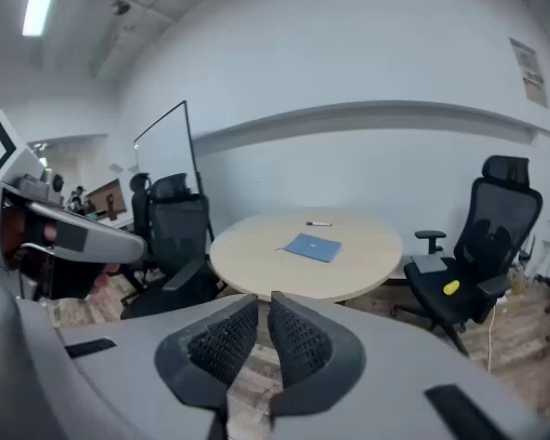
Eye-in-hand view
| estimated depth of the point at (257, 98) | 1114 millimetres. |
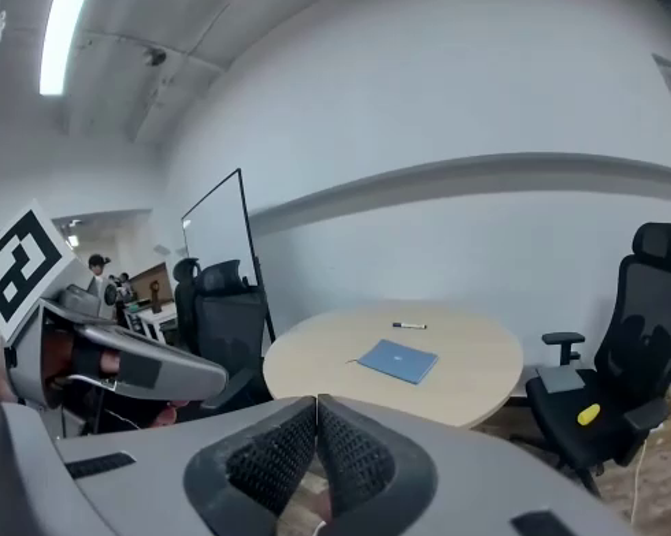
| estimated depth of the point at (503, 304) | 1030 millimetres. |
